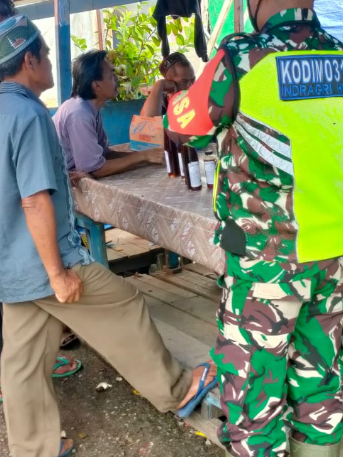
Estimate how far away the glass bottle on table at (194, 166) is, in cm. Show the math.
Opposite edges: (189, 147), (194, 190)
Real size ≈ 22.4 cm
Size in pixels = √((194 − 189)² + (190 − 147)²) = 43 px
Focal length ≈ 650 px
Depth = focal length × real size / size in pixels = 650 × 22.4 / 43 = 338.6 cm
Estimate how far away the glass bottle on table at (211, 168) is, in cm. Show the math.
Opposite edges: (210, 143), (210, 188)
Real size ≈ 24.7 cm
Size in pixels = 188 − 143 = 45 px
Depth = focal length × real size / size in pixels = 650 × 24.7 / 45 = 356.8 cm
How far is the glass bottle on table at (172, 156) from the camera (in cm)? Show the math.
Opposite edges: (166, 130), (173, 177)
Real size ≈ 26.8 cm
Size in pixels = √((173 − 166)² + (177 − 130)²) = 48 px
Depth = focal length × real size / size in pixels = 650 × 26.8 / 48 = 362.9 cm
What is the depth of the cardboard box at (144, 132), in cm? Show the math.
Opposite edges: (128, 132), (164, 132)
Real size ≈ 26.8 cm
Size in pixels = 164 − 128 = 36 px
Depth = focal length × real size / size in pixels = 650 × 26.8 / 36 = 483.9 cm
